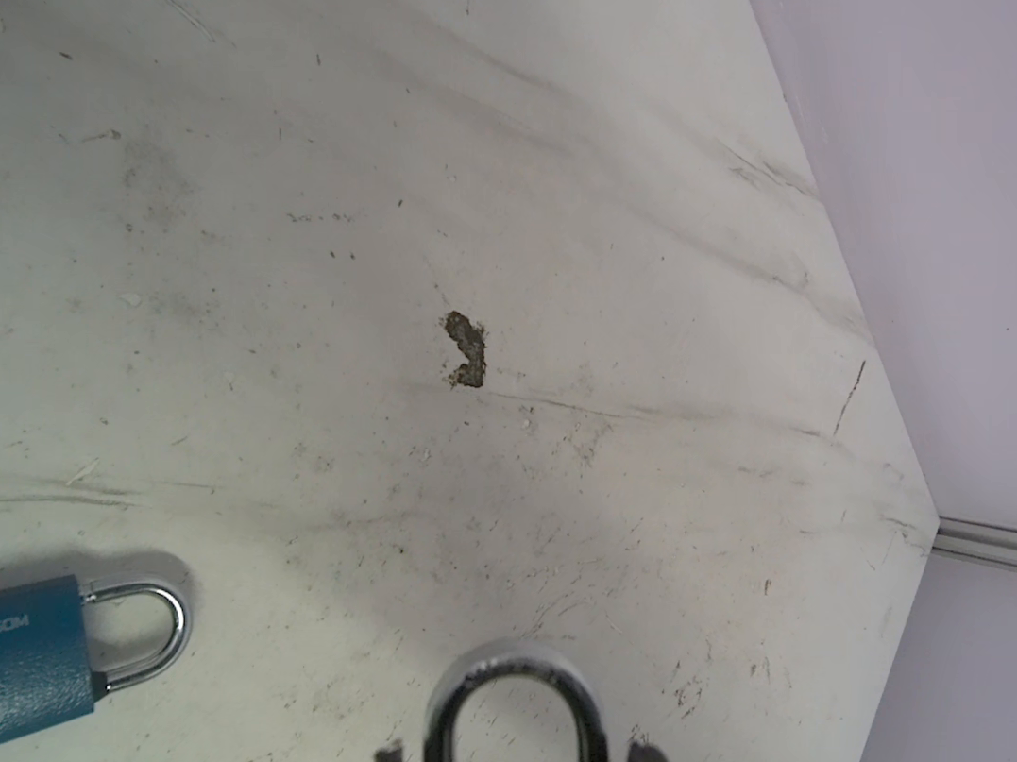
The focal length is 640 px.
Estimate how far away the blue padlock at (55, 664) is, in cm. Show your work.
True size ≈ 3.7 cm
Endpoints: (36, 582), (68, 719)
Apparent size = √((68 − 36)² + (719 − 582)²) = 141 px
Depth = focal length × true size / apparent size = 640 × 3.7 / 141 = 16.8 cm
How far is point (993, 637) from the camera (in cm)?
64.8
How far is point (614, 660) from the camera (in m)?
0.349
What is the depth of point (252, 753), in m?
0.224
